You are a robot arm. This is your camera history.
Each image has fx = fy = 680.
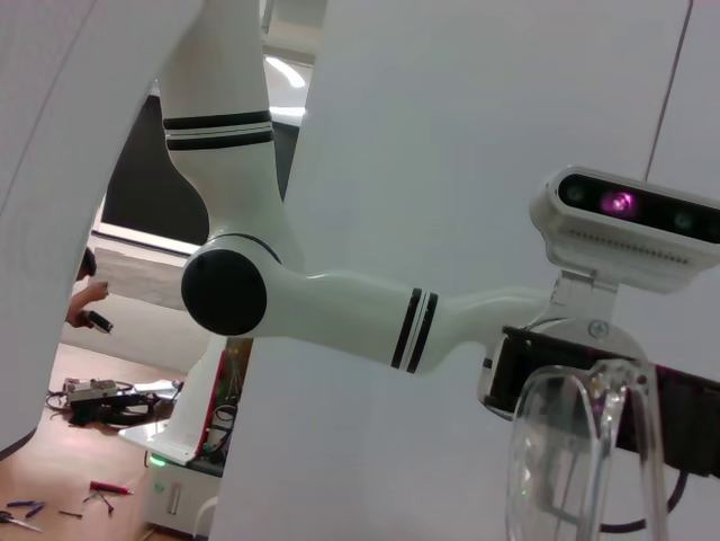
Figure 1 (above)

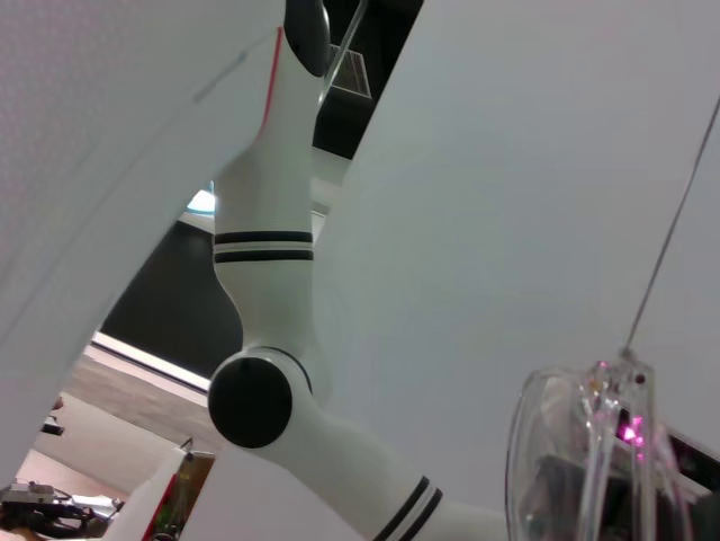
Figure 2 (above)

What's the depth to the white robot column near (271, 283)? 18.0 inches
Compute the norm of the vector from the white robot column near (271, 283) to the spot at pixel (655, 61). 20.9 inches
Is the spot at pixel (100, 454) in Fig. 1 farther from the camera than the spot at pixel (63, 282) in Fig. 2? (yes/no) yes
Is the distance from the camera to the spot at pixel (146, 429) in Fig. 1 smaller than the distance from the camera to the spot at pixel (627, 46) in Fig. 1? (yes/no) no
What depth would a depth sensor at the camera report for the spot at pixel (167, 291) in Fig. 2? 150.9 inches
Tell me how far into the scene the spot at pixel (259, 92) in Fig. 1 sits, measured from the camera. 17.4 inches
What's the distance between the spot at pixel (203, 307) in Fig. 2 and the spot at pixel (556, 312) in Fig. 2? 128.8 inches
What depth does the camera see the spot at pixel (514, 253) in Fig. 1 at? 26.8 inches
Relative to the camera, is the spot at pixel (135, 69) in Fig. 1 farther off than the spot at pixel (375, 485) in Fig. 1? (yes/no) no
